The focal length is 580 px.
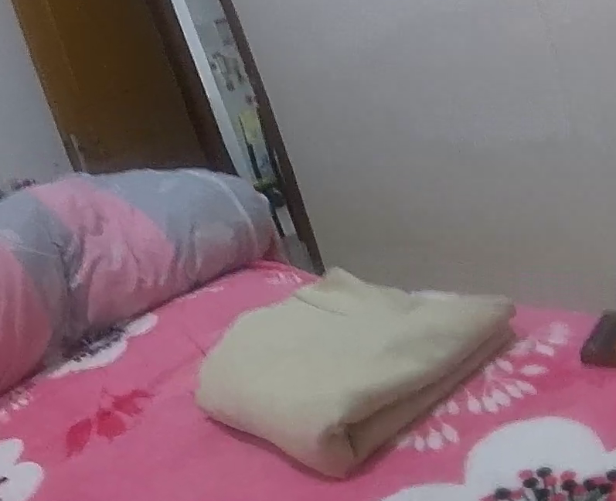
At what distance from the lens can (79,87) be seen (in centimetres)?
220.5

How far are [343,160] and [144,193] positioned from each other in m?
0.921

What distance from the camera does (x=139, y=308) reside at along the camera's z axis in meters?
0.949

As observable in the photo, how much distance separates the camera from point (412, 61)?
57.52 inches

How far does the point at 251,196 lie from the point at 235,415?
65.6 centimetres

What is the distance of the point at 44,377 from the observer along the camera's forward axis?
0.803 metres

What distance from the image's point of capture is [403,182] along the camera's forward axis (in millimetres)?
1675

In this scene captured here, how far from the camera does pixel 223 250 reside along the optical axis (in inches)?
40.62

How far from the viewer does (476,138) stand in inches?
54.62

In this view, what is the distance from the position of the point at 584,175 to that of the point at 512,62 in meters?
0.291

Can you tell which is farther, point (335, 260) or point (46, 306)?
point (335, 260)

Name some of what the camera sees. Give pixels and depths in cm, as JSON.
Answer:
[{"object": "open wooden door", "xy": [110, 54], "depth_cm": 236.3}, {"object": "folded cream garment", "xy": [350, 359], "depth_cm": 44.7}, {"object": "pink flowered bedspread", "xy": [172, 487], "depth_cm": 44.1}]

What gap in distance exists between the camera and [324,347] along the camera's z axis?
18.91 inches

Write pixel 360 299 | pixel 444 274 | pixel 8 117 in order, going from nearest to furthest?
pixel 360 299 → pixel 444 274 → pixel 8 117

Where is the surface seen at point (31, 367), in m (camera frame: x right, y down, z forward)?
(-0.427, 0.168, 0.813)

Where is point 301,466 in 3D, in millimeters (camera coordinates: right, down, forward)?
(-3, 163, 420)

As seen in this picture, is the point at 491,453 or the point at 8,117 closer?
the point at 491,453

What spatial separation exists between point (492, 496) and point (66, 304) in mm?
742
